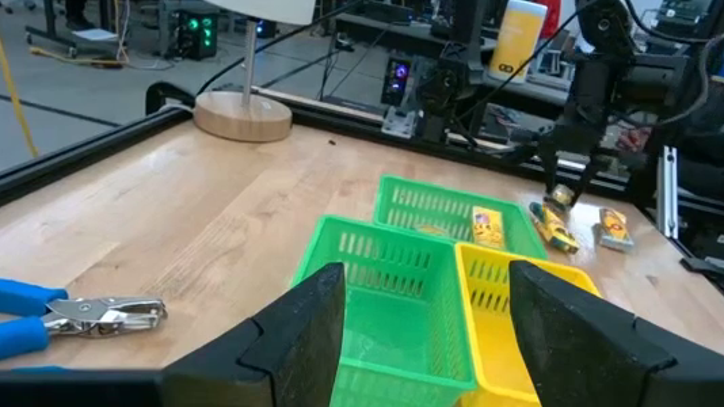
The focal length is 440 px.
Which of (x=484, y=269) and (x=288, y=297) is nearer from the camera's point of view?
(x=288, y=297)

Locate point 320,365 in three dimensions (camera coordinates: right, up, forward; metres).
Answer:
(-0.008, -0.030, 0.083)

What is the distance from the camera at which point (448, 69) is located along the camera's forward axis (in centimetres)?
66.8

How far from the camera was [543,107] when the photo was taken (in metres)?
1.189

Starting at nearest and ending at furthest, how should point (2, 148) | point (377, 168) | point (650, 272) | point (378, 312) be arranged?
point (378, 312)
point (650, 272)
point (377, 168)
point (2, 148)

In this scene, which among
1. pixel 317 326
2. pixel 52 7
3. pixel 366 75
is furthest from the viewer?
pixel 52 7

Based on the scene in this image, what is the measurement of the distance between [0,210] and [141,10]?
4.448 meters

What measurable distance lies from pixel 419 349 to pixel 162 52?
169.58 inches

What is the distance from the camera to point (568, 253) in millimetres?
506

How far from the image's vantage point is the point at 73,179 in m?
0.451

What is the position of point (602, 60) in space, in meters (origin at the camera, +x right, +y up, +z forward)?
(0.310, 0.184, 0.547)

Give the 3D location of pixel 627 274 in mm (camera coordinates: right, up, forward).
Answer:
(303, -81, 484)

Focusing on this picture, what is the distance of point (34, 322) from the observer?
261 millimetres

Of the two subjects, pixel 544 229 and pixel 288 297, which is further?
pixel 544 229

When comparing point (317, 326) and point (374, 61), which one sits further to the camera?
point (374, 61)

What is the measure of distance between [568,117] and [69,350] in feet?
1.866

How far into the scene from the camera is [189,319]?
309mm

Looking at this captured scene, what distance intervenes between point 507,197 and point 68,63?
4.161 metres

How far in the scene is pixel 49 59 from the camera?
12.106 feet

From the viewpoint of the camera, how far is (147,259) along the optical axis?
1.178 feet

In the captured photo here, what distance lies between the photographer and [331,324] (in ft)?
0.294

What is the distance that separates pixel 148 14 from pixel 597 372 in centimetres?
492.1

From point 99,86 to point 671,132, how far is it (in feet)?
12.020
